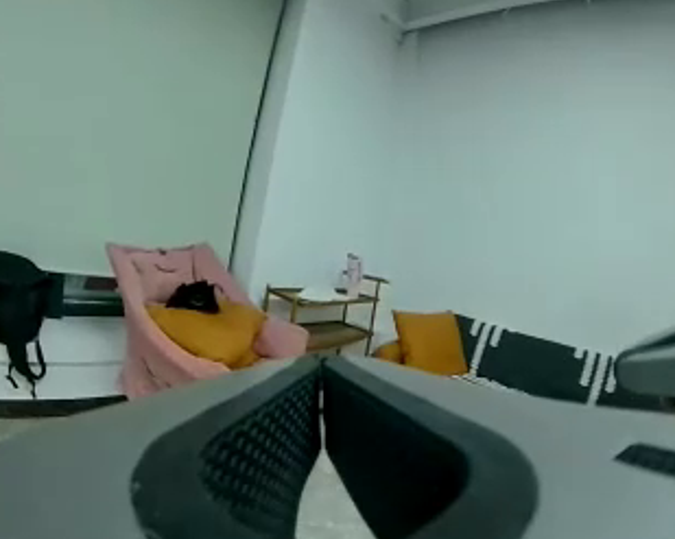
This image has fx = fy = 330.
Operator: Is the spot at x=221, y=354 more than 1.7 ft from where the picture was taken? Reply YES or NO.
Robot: YES
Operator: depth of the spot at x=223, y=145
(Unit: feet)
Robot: Somewhere near 6 ft.
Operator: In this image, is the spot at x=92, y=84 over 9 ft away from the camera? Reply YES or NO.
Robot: NO
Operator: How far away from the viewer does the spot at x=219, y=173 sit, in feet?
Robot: The spot at x=219, y=173 sits about 6 ft away.
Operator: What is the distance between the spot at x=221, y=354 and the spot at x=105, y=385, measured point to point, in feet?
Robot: About 3 ft, straight-line.
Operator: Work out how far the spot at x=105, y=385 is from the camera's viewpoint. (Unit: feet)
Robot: It's 5 ft away.
